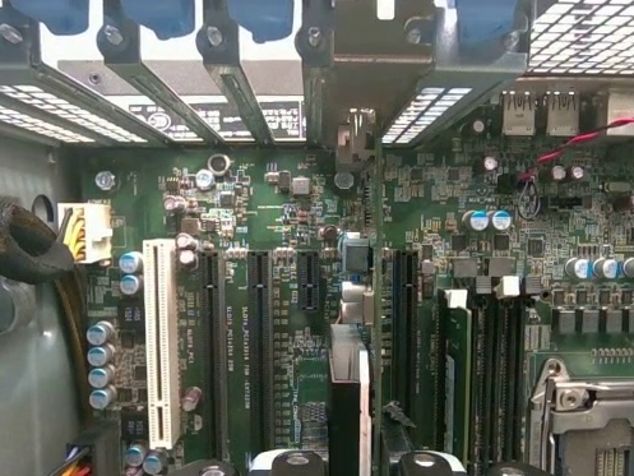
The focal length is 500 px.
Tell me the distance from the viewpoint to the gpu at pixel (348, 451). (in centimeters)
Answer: approximately 12.9 cm
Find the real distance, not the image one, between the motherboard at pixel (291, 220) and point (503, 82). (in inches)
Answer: approximately 4.6 in
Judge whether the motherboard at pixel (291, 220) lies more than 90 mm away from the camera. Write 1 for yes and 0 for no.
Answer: 1
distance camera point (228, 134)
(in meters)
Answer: approximately 0.195 m
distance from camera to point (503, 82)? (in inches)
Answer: approximately 4.5 in
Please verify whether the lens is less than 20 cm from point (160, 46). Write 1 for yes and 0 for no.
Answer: 1
